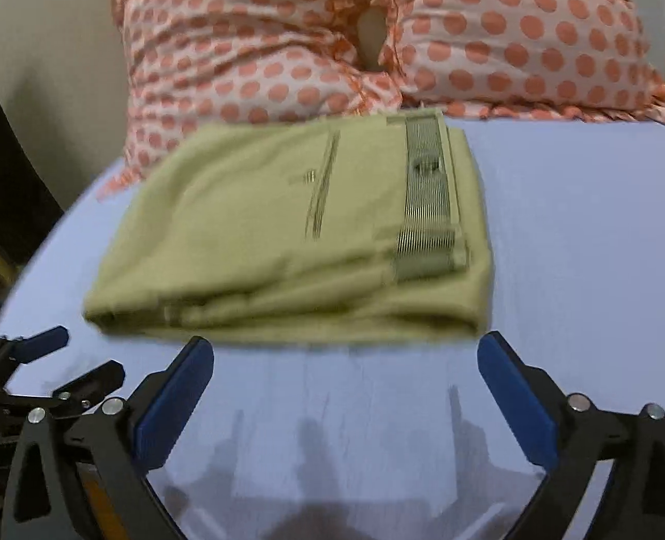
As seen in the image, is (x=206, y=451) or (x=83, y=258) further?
(x=83, y=258)

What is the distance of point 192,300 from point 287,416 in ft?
0.343

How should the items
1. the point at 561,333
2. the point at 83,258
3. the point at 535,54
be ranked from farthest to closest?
the point at 83,258 > the point at 535,54 > the point at 561,333

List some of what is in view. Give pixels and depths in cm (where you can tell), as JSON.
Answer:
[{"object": "beige wall", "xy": [37, 13]}, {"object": "sheet", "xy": [606, 245], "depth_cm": 17.5}]

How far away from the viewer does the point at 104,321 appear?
0.241 metres

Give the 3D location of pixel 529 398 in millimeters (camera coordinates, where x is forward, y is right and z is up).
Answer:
(72, 54, -37)

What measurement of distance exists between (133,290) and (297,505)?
0.624ft

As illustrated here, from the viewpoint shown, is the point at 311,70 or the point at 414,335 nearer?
the point at 414,335

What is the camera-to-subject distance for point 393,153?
10.25 inches

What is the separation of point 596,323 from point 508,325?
0.064 meters

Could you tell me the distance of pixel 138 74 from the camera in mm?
395

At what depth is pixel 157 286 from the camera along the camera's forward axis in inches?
8.43

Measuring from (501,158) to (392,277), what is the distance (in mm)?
179

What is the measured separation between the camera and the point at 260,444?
0.166m

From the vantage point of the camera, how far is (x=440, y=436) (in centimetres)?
14.6

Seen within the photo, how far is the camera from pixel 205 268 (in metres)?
0.222

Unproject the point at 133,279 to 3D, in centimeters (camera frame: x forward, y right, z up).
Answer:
(22.6, -16.4, -1.1)

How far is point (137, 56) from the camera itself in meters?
0.386
